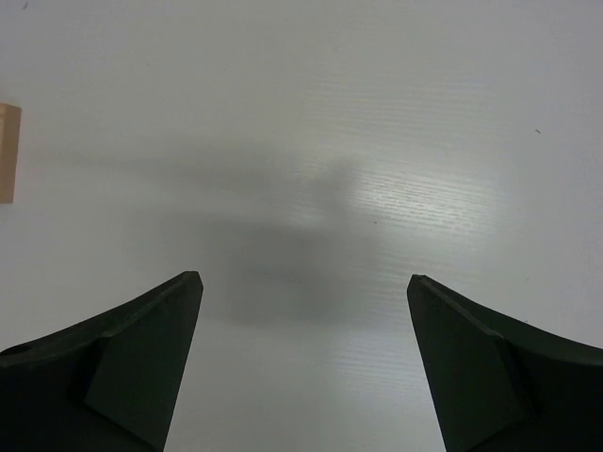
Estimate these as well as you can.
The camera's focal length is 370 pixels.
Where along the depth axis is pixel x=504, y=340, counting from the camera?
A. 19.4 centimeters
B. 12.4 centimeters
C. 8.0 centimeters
C
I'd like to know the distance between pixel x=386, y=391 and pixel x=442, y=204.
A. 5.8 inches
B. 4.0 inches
A
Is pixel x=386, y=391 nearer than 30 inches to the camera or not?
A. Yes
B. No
A
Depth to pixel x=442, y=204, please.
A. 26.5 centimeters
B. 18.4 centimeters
A
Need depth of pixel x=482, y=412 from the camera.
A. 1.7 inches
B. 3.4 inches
B
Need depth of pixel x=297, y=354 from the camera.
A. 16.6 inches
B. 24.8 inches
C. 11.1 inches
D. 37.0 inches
C
